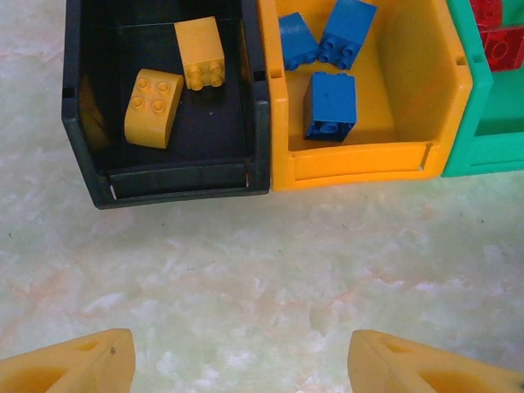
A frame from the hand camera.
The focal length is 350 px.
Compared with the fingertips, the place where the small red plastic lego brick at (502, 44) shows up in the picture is higher.
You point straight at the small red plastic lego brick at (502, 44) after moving 20.3 cm to the right and 5.6 cm up.
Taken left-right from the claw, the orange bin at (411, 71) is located 12.1 cm to the right.
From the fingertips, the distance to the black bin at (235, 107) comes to 22.4 cm.
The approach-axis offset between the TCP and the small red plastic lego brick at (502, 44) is 24.1 cm.
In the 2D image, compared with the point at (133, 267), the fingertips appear lower.
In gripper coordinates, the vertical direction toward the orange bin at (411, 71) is up.
